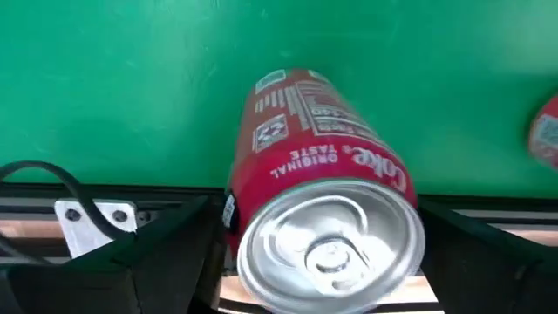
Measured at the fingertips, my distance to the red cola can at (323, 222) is 0.036m.
